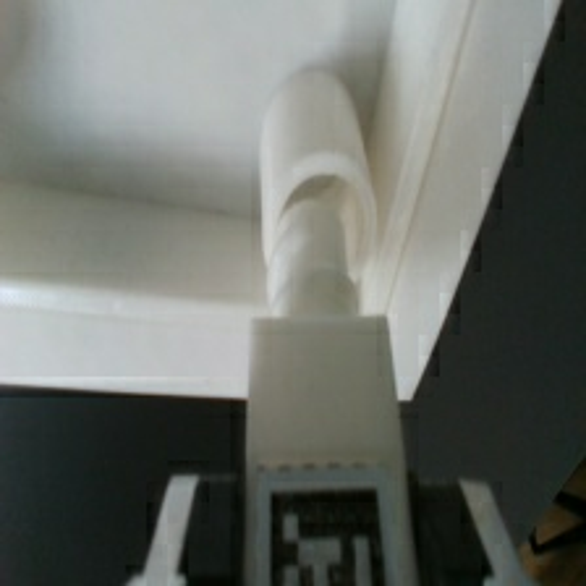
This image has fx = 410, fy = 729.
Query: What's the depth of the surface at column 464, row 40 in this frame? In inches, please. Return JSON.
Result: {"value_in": 3.9}
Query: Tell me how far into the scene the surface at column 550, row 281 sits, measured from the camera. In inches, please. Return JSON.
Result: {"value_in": 7.1}
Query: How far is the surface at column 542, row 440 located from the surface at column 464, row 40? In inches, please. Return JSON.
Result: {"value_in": 7.3}
